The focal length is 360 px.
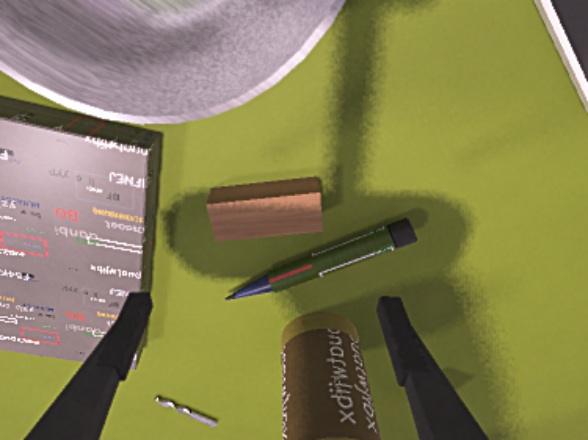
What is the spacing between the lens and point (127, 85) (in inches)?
5.62

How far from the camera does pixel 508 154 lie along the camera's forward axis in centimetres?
19.9

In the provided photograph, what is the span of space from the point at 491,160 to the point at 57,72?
20.8cm

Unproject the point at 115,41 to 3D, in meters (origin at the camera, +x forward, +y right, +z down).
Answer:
(0.145, -0.074, -0.074)

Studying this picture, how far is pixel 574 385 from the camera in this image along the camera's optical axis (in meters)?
0.32

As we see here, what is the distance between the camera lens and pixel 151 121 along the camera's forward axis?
0.452 feet

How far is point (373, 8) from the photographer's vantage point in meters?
0.16

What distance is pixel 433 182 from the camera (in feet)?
0.68

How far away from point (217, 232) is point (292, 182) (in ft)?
0.16

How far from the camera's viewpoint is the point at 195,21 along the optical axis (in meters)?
0.15

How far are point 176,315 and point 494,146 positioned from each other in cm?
22.6

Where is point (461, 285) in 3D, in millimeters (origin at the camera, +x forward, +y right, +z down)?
(252, 111, 44)

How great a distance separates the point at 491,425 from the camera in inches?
14.02
